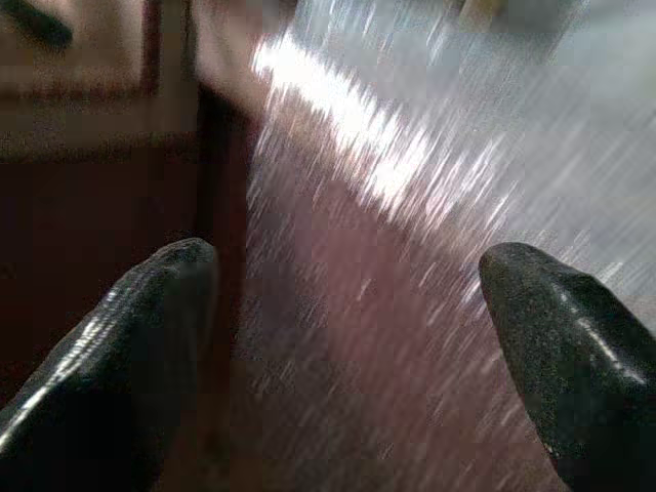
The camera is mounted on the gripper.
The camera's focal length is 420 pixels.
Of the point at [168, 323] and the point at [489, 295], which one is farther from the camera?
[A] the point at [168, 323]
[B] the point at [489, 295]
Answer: [B] the point at [489, 295]
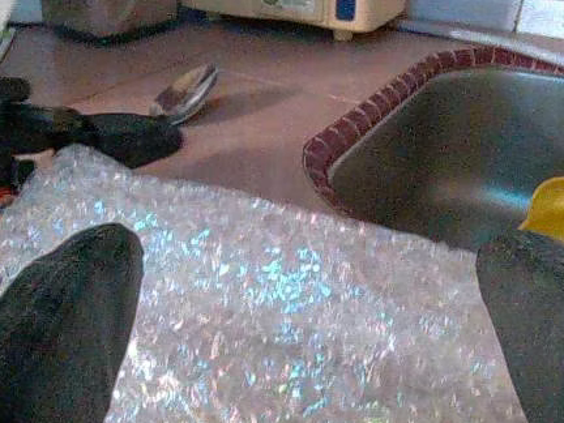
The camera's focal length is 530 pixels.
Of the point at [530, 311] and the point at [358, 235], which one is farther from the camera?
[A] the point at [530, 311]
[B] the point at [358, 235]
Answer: [B] the point at [358, 235]
